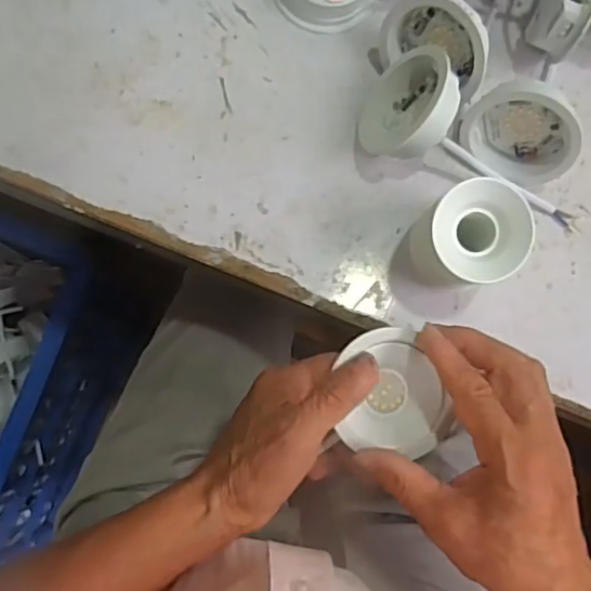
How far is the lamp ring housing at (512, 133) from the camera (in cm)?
41.6
